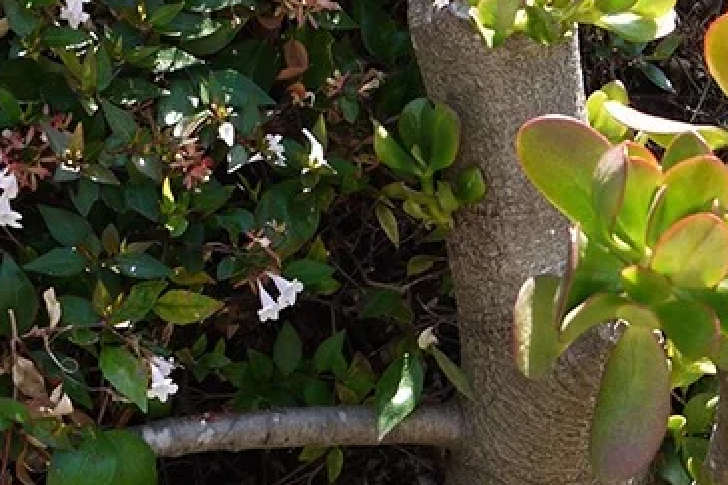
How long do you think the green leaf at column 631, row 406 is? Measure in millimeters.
54 mm

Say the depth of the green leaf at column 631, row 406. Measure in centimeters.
83.7 cm

